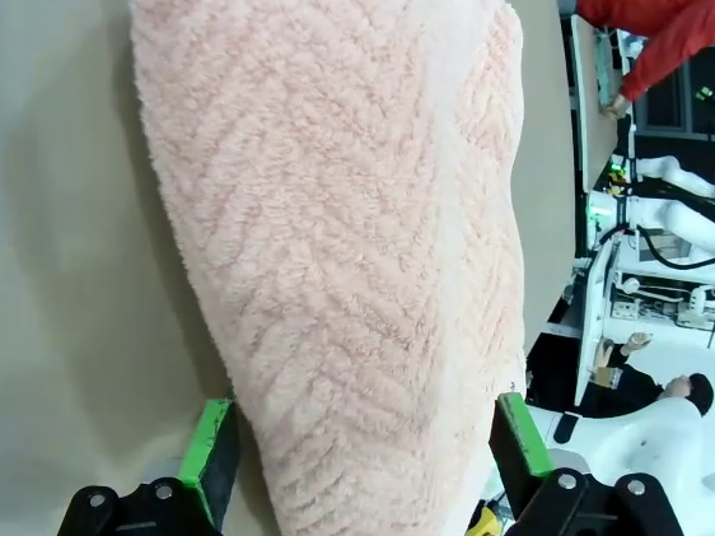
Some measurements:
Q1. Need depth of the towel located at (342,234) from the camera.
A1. About 4.8 inches.

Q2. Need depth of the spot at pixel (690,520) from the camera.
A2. About 17.6 inches.

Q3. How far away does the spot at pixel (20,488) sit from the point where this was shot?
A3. About 3.9 inches.

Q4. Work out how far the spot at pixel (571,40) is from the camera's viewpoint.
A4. About 46.6 inches.

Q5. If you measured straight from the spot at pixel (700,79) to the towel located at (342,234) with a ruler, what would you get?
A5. About 159.1 inches.

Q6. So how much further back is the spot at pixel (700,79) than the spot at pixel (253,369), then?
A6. About 102.0 inches.

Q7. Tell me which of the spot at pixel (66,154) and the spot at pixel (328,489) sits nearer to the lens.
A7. The spot at pixel (66,154).

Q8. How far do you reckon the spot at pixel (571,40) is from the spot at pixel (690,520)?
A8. About 50.8 inches.

